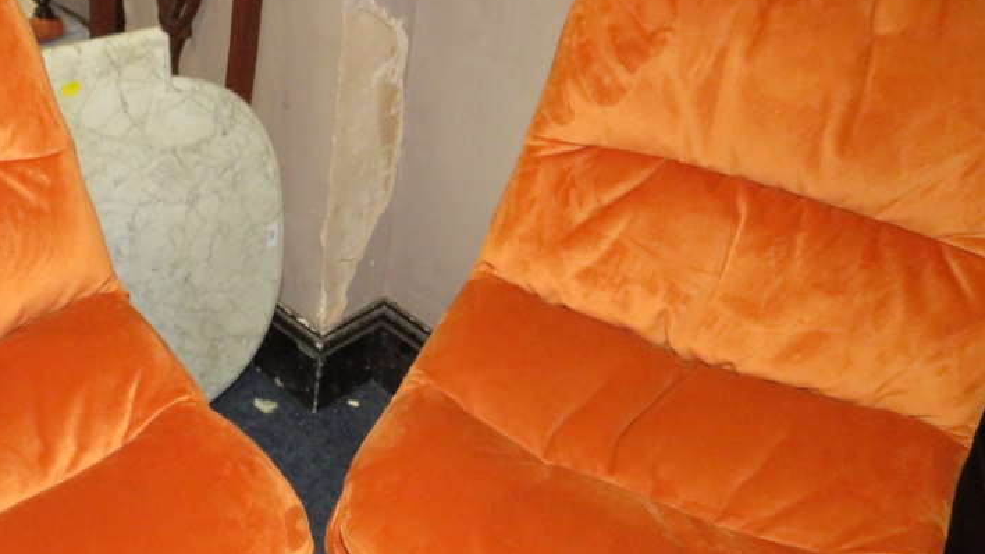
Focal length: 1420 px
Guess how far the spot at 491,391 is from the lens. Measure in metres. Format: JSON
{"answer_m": 1.206}
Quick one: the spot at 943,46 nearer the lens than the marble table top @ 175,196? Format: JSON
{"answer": true}
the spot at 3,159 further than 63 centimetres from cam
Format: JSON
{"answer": true}
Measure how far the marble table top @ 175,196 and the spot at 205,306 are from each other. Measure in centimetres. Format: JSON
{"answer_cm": 14.5}
